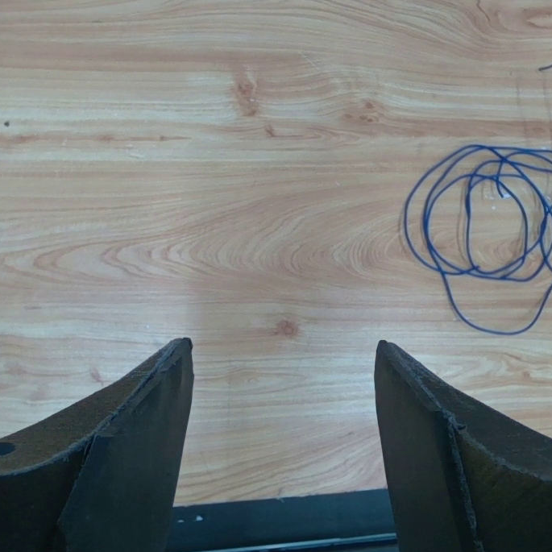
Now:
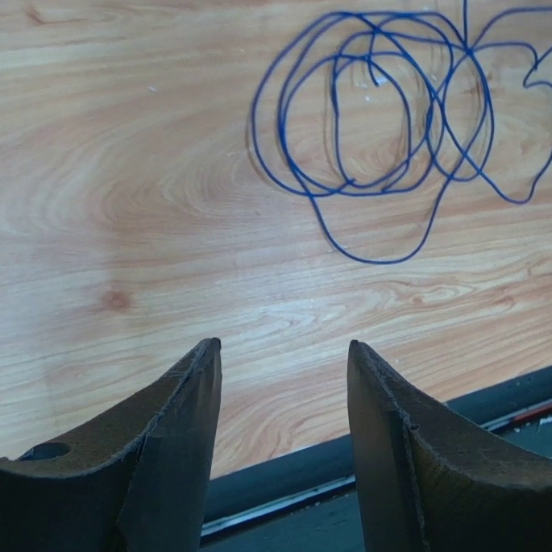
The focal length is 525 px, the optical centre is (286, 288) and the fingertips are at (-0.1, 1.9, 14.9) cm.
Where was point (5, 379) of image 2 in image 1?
[201, 371]
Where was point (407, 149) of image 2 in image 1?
[523, 249]
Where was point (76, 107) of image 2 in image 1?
[286, 190]
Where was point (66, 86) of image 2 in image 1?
[282, 176]
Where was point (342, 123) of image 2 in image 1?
[472, 223]
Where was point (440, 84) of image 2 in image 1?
out of view
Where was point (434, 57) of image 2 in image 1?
[549, 183]
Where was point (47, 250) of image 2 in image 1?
[248, 283]
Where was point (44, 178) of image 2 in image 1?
[256, 234]
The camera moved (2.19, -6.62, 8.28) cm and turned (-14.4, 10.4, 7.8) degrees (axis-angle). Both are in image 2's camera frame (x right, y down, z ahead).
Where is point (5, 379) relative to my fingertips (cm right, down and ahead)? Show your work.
Same point in image 1: (201, 371)
Lens distortion: small
With the camera's turn undone = (201, 371) rotated by (14.4, -10.4, -7.8) degrees = (104, 257)
Parallax in y = 257 - 379 = -122 px
Pixels from centre = 257 - 288 = -31 px
Depth = (focal length * move down - pixels from centre * move ahead) / parallax = (525 * (-6.62) - (-31) * 8.28) / (-122) = (-3475.5 - (-256.68)) / (-122) = -3218.82 / (-122) = 26.4 cm
Right of the camera: about -14.3 cm
Down from the camera: about 4.6 cm
Offset = (right, down, depth) - fingertips = (-14.3, 4.6, 26.4) - (-0.1, 1.9, 14.9) = (-14.2, 2.7, 11.5) cm
Is that point where the fingertips would close? no
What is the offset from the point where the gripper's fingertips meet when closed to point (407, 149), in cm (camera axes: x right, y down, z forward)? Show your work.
Same point in image 1: (523, 249)
Lens distortion: small
With the camera's turn undone = (523, 249) rotated by (14.4, -10.4, -7.8) degrees = (410, 92)
Parallax in y = 92 - 149 = -57 px
Pixels from centre = 92 - 288 = -196 px
Depth = (focal length * move down - pixels from centre * move ahead) / parallax = (525 * (-6.62) - (-196) * 8.28) / (-57) = (-3475.5 - (-1622.88)) / (-57) = -1852.62 / (-57) = 32.5 cm
Right of the camera = (x - centre x) * depth / focal length = (407 - 286) * 32.5 / 525 = 7.5 cm
Down from the camera = (y - centre y) * depth / focal length = (149 - 288) * 32.5 / 525 = -8.6 cm
Offset = (right, down, depth) - fingertips = (7.5, -8.6, 32.5) - (-0.1, 1.9, 14.9) = (7.6, -10.5, 17.6) cm
Is that point where the fingertips would close? no
